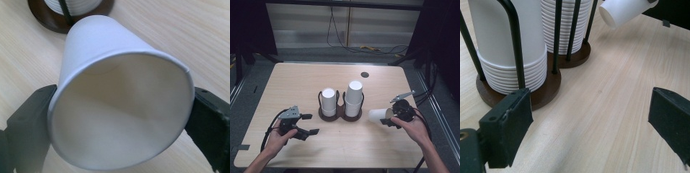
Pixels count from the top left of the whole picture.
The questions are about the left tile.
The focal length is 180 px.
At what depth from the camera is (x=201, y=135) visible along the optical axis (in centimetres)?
8.5

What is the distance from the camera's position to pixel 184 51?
8.10 inches

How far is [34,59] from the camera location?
0.202 meters

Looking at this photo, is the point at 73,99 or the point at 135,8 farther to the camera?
the point at 135,8

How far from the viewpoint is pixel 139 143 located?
0.098 meters

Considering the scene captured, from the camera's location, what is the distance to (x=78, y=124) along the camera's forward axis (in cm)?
9.5

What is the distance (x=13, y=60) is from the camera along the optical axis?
0.202 m

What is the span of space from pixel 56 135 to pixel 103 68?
3.38 inches

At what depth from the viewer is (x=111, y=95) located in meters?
0.126

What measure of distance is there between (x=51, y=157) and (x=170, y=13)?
0.676 ft

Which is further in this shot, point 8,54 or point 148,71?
point 8,54

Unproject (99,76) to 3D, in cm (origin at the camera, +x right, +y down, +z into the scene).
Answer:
(-1.3, -0.8, 15.1)

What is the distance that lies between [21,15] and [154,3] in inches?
6.41

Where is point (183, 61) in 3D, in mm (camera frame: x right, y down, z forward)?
(73, -27, 202)

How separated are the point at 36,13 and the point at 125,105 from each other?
0.164m

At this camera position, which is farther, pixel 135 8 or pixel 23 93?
pixel 135 8

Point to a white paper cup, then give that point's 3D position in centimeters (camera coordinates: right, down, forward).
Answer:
(119, 98), at (0.3, 0.8, 12.2)

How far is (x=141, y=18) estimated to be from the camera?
0.709ft
